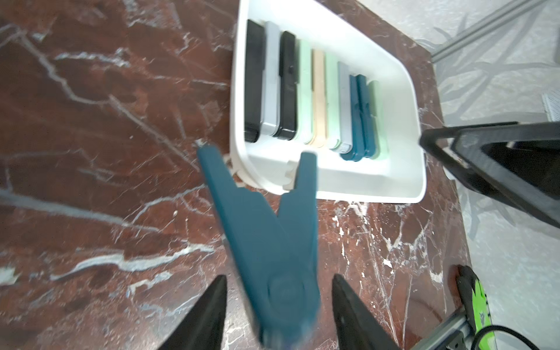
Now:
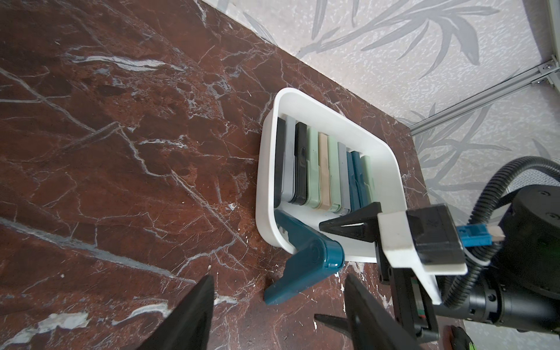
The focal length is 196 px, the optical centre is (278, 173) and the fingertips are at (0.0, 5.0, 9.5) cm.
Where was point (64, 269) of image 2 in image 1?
out of view
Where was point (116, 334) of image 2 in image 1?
[58, 289]
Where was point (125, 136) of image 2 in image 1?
[31, 47]
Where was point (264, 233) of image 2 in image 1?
[240, 172]
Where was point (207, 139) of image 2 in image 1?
[159, 55]
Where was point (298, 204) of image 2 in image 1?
[285, 138]
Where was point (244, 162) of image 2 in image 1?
[214, 88]
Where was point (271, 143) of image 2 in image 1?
[238, 55]
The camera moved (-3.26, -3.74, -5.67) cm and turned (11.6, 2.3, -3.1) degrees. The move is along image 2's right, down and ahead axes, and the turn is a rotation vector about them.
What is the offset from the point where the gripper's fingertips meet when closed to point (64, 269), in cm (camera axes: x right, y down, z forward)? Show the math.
Match in image 1: out of view, so can't triangulate
Depth by eye ≈ 18.0 cm
Right of the camera ≈ -19.8 cm
Down from the camera ≈ 8.2 cm
From the fingertips = (right, down, depth) − fingertips = (-19.8, 8.2, 18.0) − (0.0, 5.0, 9.5) = (-19.8, 3.2, 8.5) cm
Is that point where the fingertips would close? no
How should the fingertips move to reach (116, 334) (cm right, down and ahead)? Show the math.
Match in image 1: (58, 289)
Lens distortion: small
With the camera's turn undone = (58, 289) rotated by (-11.6, -2.3, 3.1) degrees = (-7, 344)
Parallax in x = -7 − 116 = -123 px
Pixels from centre = -7 − 278 = -285 px
Depth = (focal length × move right − pixels from centre × move ahead) / parallax = (196 × (-3.26) − (-285) × (-5.67)) / (-123) = (-638.96 − 1615.95) / (-123) = -2254.91 / (-123) = 18.3 cm
Right of the camera ≈ -15.2 cm
Down from the camera ≈ 14.0 cm
From the fingertips = (right, down, depth) − fingertips = (-15.2, 14.0, 18.3) − (0.0, 5.0, 9.5) = (-15.2, 9.0, 8.8) cm
Is that point where the fingertips would close? no
